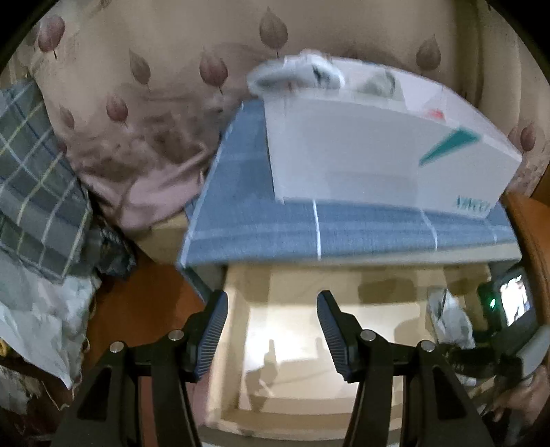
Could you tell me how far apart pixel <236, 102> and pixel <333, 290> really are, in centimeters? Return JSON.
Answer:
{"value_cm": 44.2}
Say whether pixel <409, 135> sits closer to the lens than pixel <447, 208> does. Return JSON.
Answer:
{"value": true}
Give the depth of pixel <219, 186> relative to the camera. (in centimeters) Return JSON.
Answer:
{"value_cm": 24.1}
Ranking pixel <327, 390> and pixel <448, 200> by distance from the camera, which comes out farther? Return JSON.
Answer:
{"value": "pixel <327, 390>"}
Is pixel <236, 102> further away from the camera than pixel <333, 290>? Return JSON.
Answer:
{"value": true}
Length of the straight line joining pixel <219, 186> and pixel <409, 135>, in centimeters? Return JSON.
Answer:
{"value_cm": 20.7}
